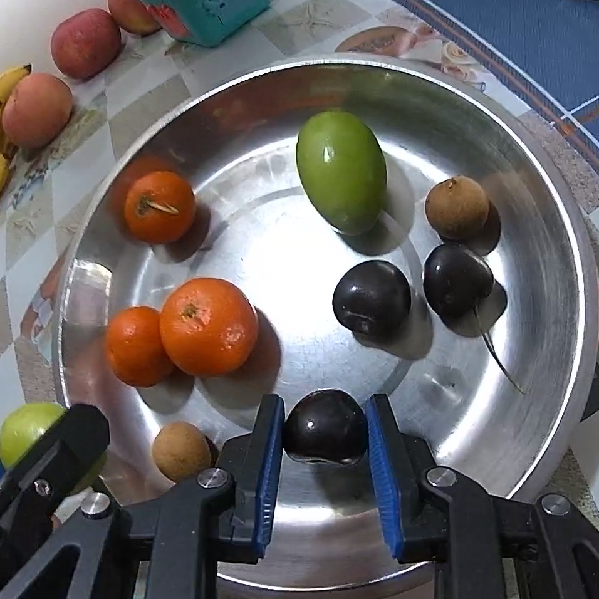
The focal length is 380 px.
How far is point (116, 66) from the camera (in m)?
0.271
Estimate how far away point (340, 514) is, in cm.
13.4
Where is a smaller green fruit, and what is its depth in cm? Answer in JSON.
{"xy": [341, 179], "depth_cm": 14.0}
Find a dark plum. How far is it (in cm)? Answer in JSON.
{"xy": [324, 433], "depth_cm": 10.9}
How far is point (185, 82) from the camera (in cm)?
22.7
